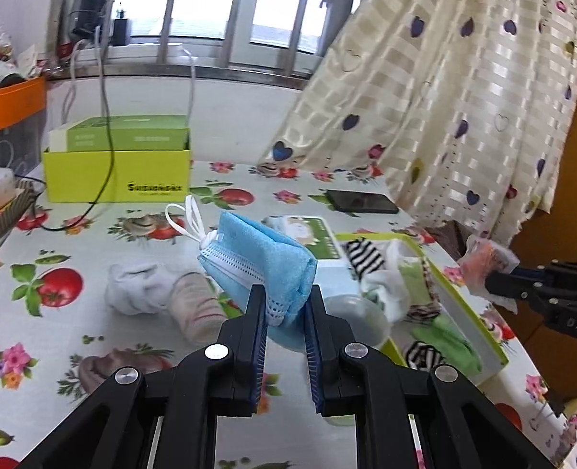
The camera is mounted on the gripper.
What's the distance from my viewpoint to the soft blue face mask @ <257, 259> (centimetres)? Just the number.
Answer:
13.4
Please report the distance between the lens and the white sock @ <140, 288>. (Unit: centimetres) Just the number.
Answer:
24.8
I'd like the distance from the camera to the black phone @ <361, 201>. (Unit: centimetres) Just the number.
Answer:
62.4
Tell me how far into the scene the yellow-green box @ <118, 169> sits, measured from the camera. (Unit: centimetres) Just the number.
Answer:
41.5
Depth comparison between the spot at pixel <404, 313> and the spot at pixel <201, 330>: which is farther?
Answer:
spot at pixel <404, 313>
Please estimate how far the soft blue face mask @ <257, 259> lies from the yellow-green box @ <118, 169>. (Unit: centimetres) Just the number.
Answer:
40.2
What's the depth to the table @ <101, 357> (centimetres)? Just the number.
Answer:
22.7
